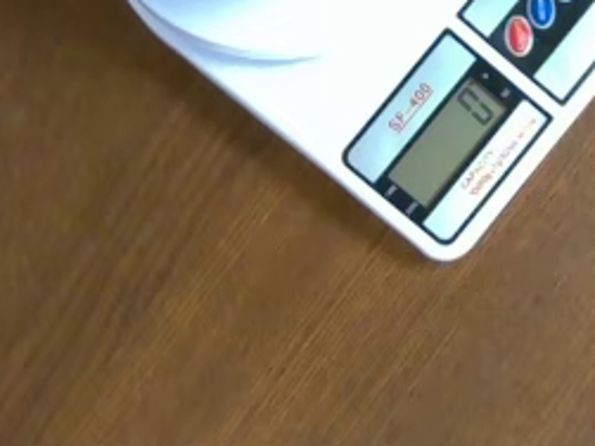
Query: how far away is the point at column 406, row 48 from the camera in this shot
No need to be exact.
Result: Around 0.30 m.
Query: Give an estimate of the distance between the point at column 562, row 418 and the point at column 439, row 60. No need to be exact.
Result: Around 0.15 m.
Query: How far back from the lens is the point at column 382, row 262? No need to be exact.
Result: Around 0.32 m.
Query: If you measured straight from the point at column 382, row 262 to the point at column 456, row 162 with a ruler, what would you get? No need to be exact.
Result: Around 0.05 m.
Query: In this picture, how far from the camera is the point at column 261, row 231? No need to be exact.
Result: Around 0.33 m.
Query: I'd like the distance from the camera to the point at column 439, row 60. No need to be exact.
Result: Around 0.30 m.
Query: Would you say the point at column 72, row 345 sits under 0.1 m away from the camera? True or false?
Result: False.
